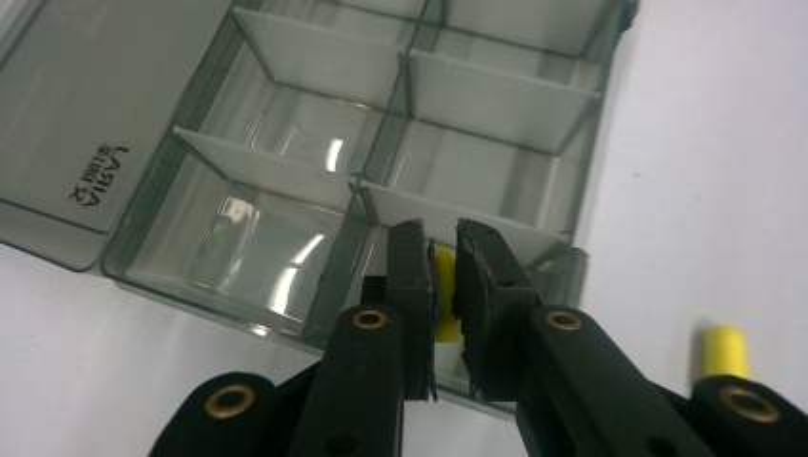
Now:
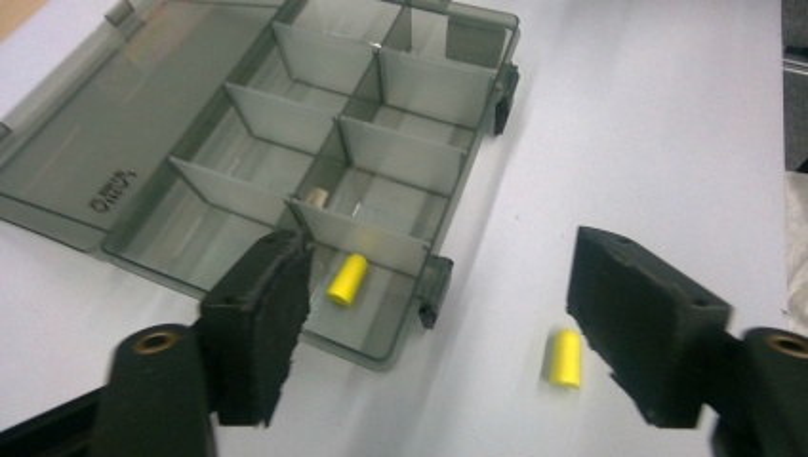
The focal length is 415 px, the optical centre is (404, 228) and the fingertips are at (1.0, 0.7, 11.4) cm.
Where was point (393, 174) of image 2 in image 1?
[471, 125]
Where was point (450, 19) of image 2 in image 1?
out of view
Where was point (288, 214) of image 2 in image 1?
[356, 198]
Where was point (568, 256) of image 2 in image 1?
[710, 224]
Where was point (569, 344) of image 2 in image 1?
[726, 341]
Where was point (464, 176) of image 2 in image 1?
[593, 130]
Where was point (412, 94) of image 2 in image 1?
[483, 11]
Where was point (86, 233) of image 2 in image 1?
[73, 235]
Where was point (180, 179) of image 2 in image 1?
[189, 154]
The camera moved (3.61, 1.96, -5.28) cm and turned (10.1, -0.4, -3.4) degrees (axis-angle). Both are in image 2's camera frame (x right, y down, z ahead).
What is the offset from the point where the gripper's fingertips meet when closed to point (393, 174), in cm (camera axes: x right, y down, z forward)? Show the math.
In image 1: (471, 125)
Lens distortion: small
With the camera's turn undone = (471, 125) rotated by (-10.1, 0.4, 3.4) degrees = (476, 204)
Parallax in x = 476 - 393 = 83 px
Pixels from centre = 476 - 404 = 72 px
Depth = (focal length * move right - pixels from centre * move ahead) / parallax = (415 * 3.61 - 72 * (-5.28)) / 83 = (1498.15 - (-380.16)) / 83 = 1878.31 / 83 = 22.6 cm
Right of the camera = (x - centre x) * depth / focal length = (393 - 404) * 22.6 / 415 = -0.6 cm
Down from the camera = (y - centre y) * depth / focal length = (174 - 228) * 22.6 / 415 = -2.9 cm
From the fingertips = (right, down, depth) - fingertips = (-0.6, -2.9, 22.6) - (1.0, 0.7, 11.4) = (-1.6, -3.6, 11.2) cm
Between the fingers? no
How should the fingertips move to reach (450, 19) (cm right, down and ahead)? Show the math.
In image 1: out of view, so can't triangulate
Depth: about 23.7 cm
Right of the camera = (x - centre x) * depth / focal length = (450 - 404) * 23.7 / 415 = 2.6 cm
Down from the camera = (y - centre y) * depth / focal length = (19 - 228) * 23.7 / 415 = -11.9 cm
From the fingertips = (right, down, depth) - fingertips = (2.6, -11.9, 23.7) - (1.0, 0.7, 11.4) = (1.6, -12.6, 12.3) cm
Between the fingers? no
